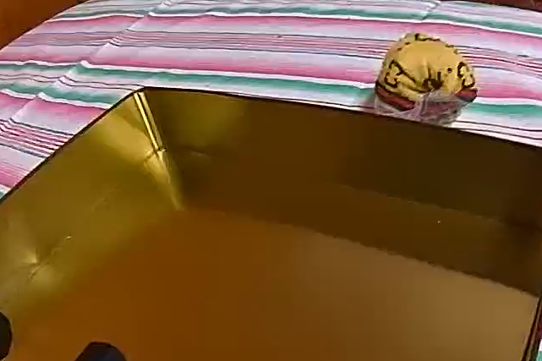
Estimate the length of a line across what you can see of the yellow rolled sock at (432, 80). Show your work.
Physical size ≈ 5.5 cm
Opposite edges: (380, 68), (476, 90)
Size in the image = √((476 − 380)² + (90 − 68)²) = 98 px
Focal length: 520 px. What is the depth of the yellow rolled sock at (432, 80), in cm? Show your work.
Depth = focal length × physical size ÷ size in the image = 520 × 5.5 ÷ 98 = 29.2 cm
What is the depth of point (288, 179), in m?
0.30
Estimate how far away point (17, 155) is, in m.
0.38
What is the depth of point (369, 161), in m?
0.28
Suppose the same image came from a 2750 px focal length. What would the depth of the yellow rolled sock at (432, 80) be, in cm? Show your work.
Depth = focal length × physical size ÷ size in the image = 2750 × 5.5 ÷ 98 = 154.3 cm
